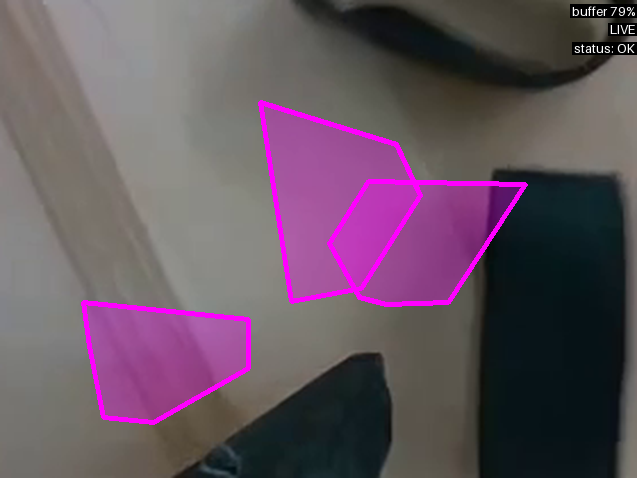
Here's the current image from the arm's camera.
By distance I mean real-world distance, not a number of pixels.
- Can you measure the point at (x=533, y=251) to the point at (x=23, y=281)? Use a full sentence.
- The actual distance between the point at (x=533, y=251) and the point at (x=23, y=281) is close to 7.6 centimeters.
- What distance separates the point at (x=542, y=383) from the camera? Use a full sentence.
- In camera coordinates, the point at (x=542, y=383) has a depth of 10.2 centimeters.
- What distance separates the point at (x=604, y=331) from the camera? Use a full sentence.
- The camera is separated from the point at (x=604, y=331) by 9.9 centimeters.
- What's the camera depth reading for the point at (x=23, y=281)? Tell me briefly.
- The point at (x=23, y=281) is at a depth of 12.2 centimeters.
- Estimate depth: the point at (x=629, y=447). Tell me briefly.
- The point at (x=629, y=447) is at a depth of 11.6 centimeters.
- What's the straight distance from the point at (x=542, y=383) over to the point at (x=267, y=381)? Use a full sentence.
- From the point at (x=542, y=383) to the point at (x=267, y=381) it is 4.3 centimeters.
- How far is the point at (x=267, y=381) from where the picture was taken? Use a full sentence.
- By my estimate, the point at (x=267, y=381) is 12.0 centimeters from the camera.
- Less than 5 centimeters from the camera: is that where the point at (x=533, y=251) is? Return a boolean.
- false
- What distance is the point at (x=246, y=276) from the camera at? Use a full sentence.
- The point at (x=246, y=276) lies at roughly 12.1 centimeters from the camera.
